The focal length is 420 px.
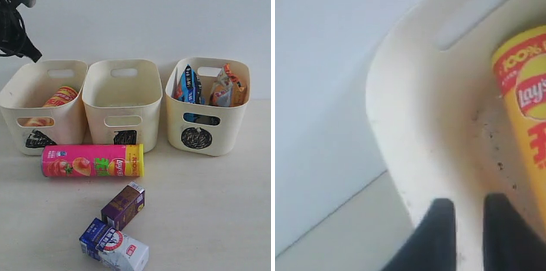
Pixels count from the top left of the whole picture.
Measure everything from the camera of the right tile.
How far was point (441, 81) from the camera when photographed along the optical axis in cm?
33.1

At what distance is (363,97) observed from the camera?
0.338m

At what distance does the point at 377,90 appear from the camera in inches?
11.41

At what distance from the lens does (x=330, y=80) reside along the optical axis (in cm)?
30.8

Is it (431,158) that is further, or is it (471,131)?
(471,131)

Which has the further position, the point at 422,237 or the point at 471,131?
the point at 471,131

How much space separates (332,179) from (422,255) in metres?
0.345

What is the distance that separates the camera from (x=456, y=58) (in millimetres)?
326

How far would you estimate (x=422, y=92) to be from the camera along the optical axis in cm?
31.3

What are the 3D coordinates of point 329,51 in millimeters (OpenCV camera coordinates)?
(-51, -54, 284)

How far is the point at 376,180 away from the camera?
46.4 centimetres

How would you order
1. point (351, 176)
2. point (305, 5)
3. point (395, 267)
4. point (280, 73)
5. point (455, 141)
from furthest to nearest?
point (351, 176) → point (455, 141) → point (280, 73) → point (305, 5) → point (395, 267)

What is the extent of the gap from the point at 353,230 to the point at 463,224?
8.40 inches

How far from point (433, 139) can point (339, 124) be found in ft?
0.286

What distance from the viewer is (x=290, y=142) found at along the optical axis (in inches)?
13.74

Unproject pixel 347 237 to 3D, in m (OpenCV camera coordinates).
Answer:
(-0.066, 0.109, 0.464)

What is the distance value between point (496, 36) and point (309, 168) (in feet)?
0.654
